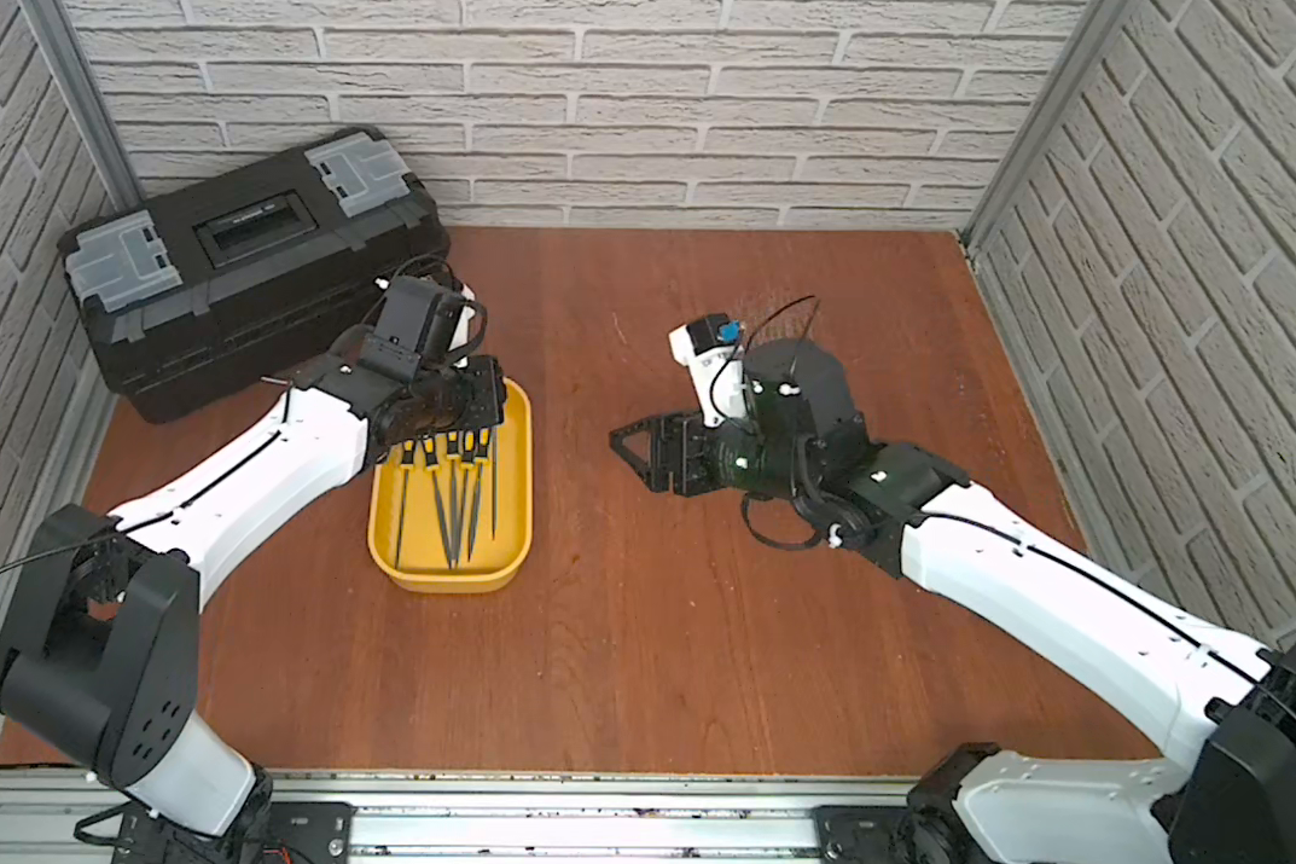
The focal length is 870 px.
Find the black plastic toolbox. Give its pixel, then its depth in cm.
(182, 294), 93.3 cm
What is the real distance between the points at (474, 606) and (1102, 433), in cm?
74.7
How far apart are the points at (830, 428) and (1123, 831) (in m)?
0.280
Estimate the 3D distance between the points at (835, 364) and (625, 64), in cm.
57.1
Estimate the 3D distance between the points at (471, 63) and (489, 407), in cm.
48.7
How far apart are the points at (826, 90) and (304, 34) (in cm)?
64.6
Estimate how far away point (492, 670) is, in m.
0.861
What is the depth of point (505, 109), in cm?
112.1
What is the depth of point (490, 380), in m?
0.785
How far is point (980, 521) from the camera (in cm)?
53.3
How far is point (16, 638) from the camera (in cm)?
46.1
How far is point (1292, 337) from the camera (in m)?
0.760
